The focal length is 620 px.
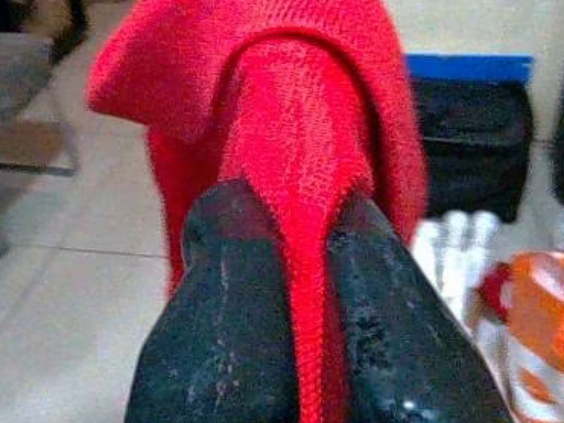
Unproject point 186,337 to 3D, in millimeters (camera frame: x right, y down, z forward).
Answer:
(-10, 13, 63)

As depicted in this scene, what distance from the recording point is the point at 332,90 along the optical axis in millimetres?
93

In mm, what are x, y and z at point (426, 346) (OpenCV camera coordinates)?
(14, 13, 64)

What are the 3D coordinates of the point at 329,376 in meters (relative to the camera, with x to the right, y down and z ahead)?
(0.005, 0.017, 0.067)

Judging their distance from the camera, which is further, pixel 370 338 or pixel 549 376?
pixel 549 376

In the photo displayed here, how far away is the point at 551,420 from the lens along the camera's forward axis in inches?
34.65

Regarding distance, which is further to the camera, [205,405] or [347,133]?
[347,133]

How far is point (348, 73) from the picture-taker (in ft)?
0.330

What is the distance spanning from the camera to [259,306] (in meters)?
0.065

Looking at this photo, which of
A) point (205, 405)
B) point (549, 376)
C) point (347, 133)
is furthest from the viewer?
point (549, 376)

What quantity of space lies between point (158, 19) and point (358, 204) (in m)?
0.069

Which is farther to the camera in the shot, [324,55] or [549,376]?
[549,376]

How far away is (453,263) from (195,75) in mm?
1030

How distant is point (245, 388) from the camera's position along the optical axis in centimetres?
5.9

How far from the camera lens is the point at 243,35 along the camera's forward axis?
99 millimetres

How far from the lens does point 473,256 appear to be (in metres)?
1.106

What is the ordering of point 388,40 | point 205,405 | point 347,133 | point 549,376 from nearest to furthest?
point 205,405
point 347,133
point 388,40
point 549,376

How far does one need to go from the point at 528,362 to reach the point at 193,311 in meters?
0.895

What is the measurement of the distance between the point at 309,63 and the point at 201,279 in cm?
4.3

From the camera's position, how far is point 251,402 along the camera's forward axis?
0.058 m

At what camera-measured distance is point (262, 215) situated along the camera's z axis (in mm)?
77

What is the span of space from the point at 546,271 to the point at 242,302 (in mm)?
879

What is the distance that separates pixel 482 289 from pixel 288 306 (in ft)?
3.415
